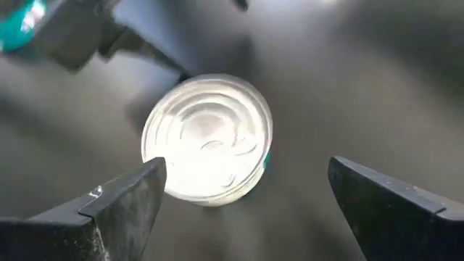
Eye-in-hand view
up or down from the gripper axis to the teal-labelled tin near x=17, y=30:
up
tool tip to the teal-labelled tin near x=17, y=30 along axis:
19.6 centimeters
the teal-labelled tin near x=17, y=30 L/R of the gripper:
left
